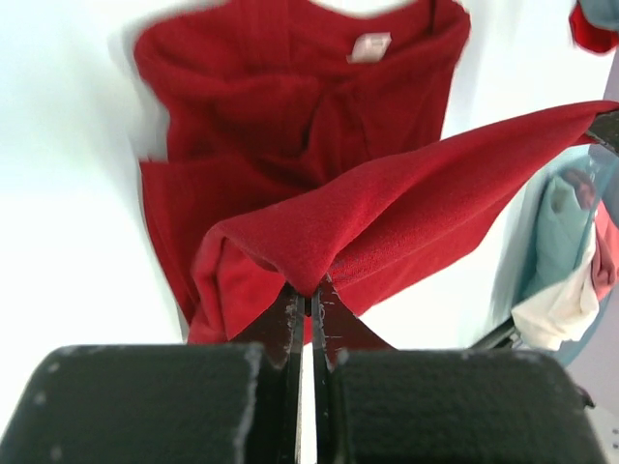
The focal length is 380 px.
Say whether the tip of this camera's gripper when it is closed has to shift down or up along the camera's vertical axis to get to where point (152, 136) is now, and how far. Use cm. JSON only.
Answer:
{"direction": "up", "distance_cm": 6.8}

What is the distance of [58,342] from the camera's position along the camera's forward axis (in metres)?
0.199

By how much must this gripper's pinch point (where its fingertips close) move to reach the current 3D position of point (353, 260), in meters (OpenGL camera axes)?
(0.021, 0.006, -0.016)

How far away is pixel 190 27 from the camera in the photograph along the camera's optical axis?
0.190 meters

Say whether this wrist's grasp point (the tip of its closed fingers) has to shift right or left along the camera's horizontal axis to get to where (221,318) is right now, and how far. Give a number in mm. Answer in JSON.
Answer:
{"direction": "left", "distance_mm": 52}

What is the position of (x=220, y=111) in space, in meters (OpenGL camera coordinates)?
(-0.051, 0.069, -0.213)

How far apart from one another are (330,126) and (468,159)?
10.2 cm

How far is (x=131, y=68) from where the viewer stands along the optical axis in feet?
0.593

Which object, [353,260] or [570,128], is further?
[570,128]

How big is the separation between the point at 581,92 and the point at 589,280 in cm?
26.6

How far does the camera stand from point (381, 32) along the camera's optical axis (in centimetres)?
26.8

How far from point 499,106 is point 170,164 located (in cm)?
35.4

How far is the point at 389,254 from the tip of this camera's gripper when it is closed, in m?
0.048

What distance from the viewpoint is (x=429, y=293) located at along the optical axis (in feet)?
1.411

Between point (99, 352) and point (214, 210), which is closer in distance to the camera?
point (99, 352)

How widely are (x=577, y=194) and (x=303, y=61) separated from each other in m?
0.457

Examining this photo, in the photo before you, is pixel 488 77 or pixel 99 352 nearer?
pixel 99 352

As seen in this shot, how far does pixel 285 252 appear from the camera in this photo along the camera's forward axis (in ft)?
0.428

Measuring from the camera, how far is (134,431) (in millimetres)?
30

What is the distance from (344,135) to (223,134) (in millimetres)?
95

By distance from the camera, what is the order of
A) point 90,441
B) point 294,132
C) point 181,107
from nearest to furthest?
point 90,441, point 181,107, point 294,132

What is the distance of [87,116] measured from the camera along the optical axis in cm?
17.6

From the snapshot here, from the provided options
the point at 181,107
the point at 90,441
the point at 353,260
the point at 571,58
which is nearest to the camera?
the point at 90,441

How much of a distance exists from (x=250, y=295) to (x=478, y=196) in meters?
0.139

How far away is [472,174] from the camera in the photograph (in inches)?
7.85

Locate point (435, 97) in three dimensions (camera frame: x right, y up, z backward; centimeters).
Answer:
(10.8, 11.6, -32.1)

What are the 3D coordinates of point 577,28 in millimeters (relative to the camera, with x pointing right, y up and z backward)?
(321, 245, -447)
